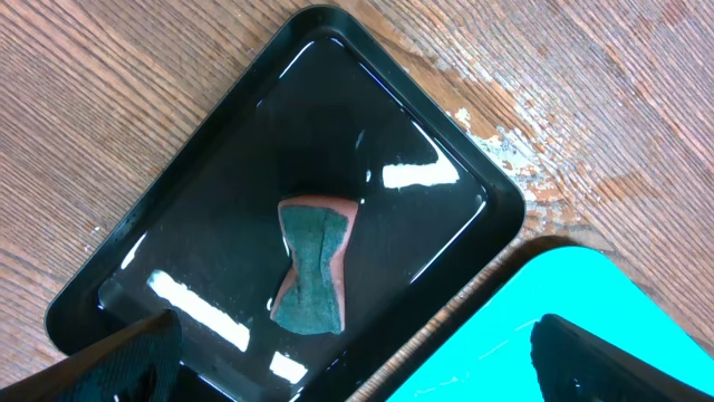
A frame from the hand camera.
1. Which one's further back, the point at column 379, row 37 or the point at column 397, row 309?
point at column 397, row 309
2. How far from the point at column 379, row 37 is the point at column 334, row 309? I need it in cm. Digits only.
18.3
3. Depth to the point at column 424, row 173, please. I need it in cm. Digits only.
25.5
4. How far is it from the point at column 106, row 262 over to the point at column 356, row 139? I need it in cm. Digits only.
19.4
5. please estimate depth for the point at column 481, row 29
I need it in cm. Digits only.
23.9
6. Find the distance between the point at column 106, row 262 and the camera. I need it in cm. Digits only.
25.0
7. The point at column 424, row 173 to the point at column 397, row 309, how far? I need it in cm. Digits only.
10.6
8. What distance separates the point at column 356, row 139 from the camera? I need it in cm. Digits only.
24.7
